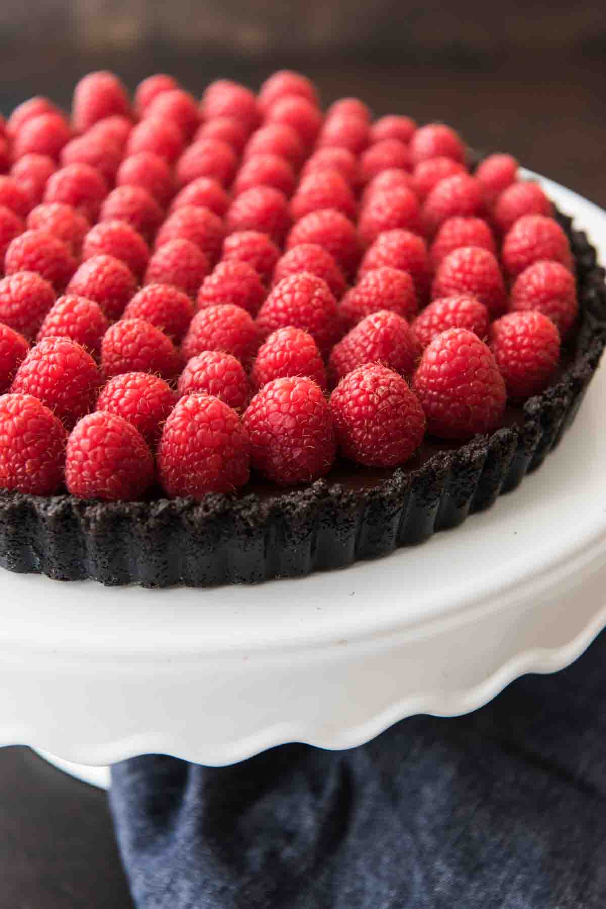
Estimate depth: the red raspberry at (460, 387).
31.0 centimeters
Relative to pixel (133, 588), how far back does pixel (266, 166) sit?
8.8 centimeters
Tell me if pixel (491, 507) is beyond 20 centimeters from the camera.
yes
